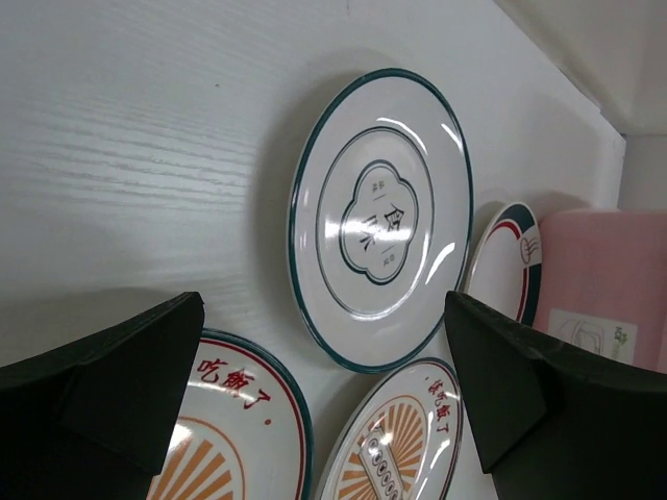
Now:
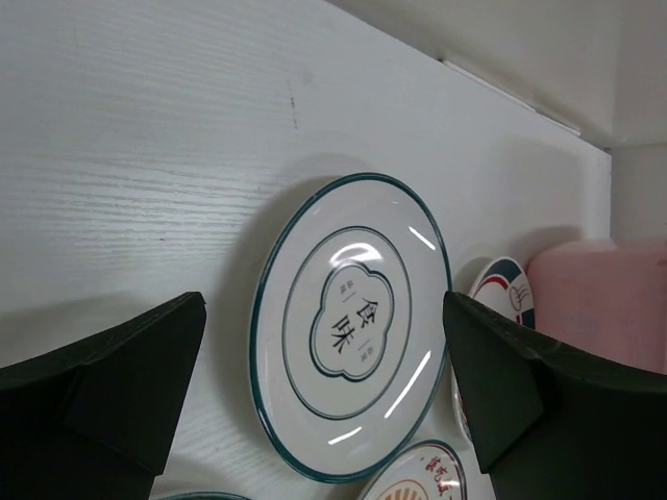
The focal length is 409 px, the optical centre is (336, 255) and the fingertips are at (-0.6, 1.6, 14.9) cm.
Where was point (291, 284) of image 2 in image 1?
[328, 167]
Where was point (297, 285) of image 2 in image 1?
[334, 170]
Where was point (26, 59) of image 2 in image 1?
out of view
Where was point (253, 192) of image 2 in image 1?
[302, 64]
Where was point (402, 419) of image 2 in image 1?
[414, 331]
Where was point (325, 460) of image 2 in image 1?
[346, 349]
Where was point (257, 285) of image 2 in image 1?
[299, 162]
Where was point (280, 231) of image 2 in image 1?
[323, 110]
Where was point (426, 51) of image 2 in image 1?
out of view
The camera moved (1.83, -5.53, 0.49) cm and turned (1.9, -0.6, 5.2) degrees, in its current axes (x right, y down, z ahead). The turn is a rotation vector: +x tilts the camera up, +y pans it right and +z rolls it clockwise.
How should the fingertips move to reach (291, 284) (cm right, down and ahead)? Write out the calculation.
In image 1: (328, 167)
Lens distortion: small
With the camera's turn undone = (328, 167) rotated by (-1.9, 0.6, -5.2) degrees = (325, 182)
Parallax in y = 182 - 284 = -102 px
Pixels from centre = 182 - 255 = -73 px
Depth = (focal length · move down - pixels from centre · move ahead) / parallax = (409 · (-5.53) - (-73) · 0.49) / (-102) = (-2261.77 - (-35.77)) / (-102) = -2226 / (-102) = 21.8 cm
Right of the camera = (x - centre x) · depth / focal length = (291 - 336) · 21.8 / 409 = -2.4 cm
Down from the camera = (y - centre y) · depth / focal length = (284 - 255) · 21.8 / 409 = 1.5 cm
Offset = (right, down, depth) - fingertips = (-2.4, 1.5, 21.8) - (-0.6, 1.6, 14.9) = (-1.8, -0.1, 6.9) cm
Between the fingers? no
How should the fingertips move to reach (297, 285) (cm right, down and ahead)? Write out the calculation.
In image 1: (334, 170)
Lens distortion: small
With the camera's turn undone = (334, 170) rotated by (-1.9, 0.6, -5.2) degrees = (331, 184)
Parallax in y = 184 - 285 = -101 px
Pixels from centre = 184 - 255 = -71 px
Depth = (focal length · move down - pixels from centre · move ahead) / parallax = (409 · (-5.53) - (-71) · 0.49) / (-101) = (-2261.77 - (-34.79)) / (-101) = -2226.98 / (-101) = 22.0 cm
Right of the camera = (x - centre x) · depth / focal length = (297 - 336) · 22.0 / 409 = -2.1 cm
Down from the camera = (y - centre y) · depth / focal length = (285 - 255) · 22.0 / 409 = 1.6 cm
Offset = (right, down, depth) - fingertips = (-2.1, 1.6, 22.0) - (-0.6, 1.6, 14.9) = (-1.5, 0.0, 7.1) cm
Between the fingers? no
